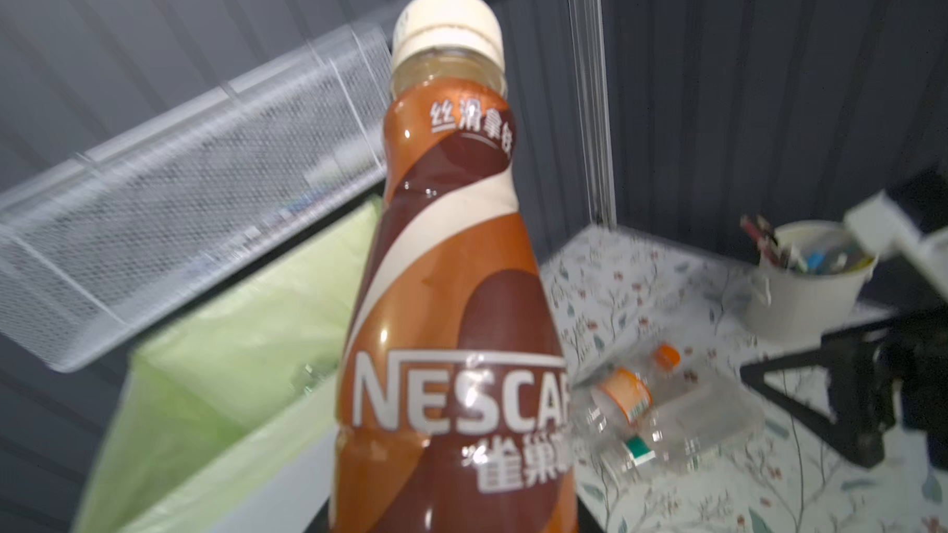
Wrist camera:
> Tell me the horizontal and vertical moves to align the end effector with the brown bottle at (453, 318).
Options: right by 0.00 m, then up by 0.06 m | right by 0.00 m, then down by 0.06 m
right by 0.00 m, then up by 0.06 m
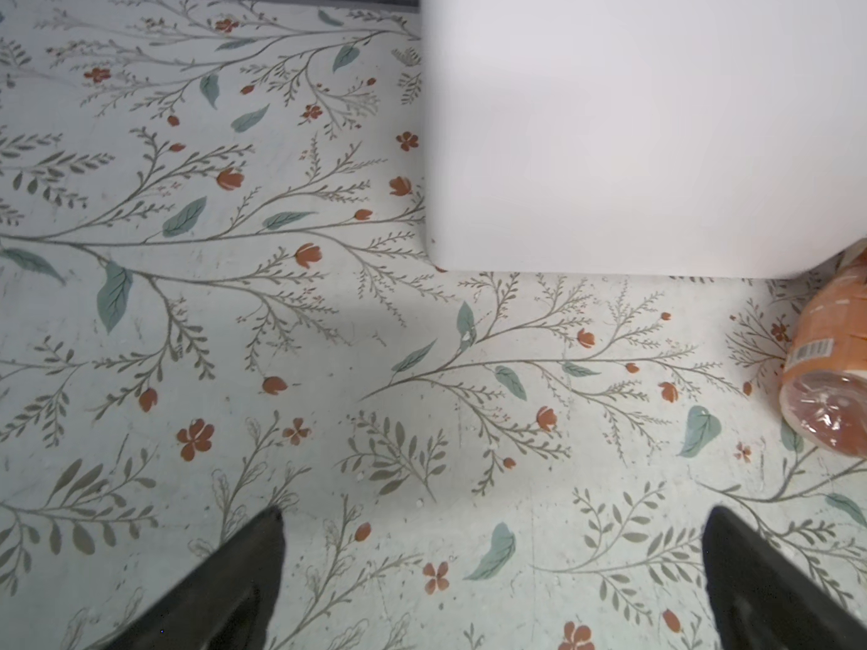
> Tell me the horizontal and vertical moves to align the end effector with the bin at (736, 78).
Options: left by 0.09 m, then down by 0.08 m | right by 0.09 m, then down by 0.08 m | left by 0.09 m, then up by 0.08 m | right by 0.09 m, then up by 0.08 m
right by 0.09 m, then up by 0.08 m
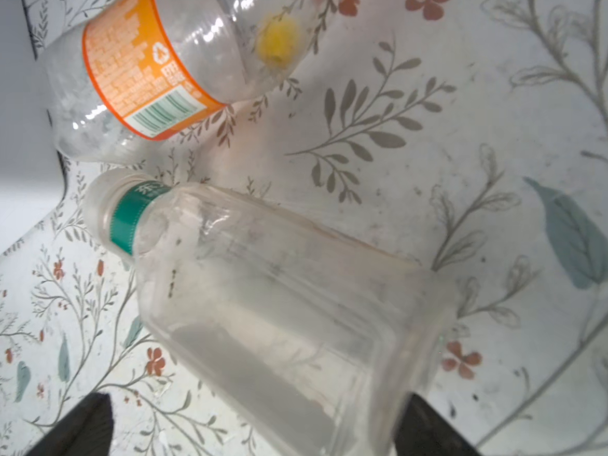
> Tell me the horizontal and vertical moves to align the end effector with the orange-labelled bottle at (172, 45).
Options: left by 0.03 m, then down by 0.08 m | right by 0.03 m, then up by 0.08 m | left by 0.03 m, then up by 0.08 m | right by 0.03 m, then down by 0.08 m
left by 0.03 m, then up by 0.08 m
